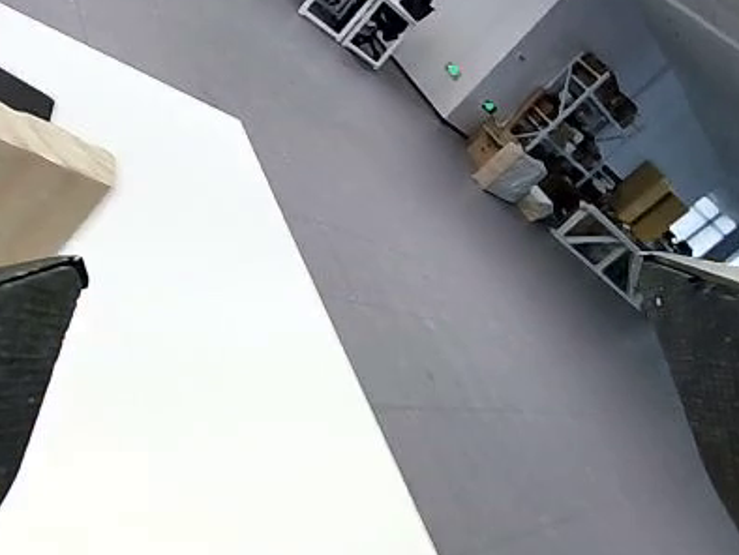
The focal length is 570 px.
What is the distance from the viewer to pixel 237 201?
0.735 metres

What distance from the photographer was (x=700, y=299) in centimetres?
8.1

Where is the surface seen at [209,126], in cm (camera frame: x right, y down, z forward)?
(-24.2, -22.9, 83.6)

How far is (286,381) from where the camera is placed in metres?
0.553

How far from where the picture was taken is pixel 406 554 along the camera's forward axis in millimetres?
508

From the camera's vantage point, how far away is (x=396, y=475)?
0.578m

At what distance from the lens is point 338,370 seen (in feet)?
2.066

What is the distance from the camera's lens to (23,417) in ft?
0.262

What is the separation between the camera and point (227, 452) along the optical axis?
1.467ft

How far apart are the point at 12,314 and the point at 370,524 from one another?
0.479m

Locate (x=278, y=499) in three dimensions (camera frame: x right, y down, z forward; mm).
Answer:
(-71, 171, 451)

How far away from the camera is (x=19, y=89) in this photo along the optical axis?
0.680 feet

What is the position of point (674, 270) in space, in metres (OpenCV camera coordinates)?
(0.046, -0.001, 0.088)
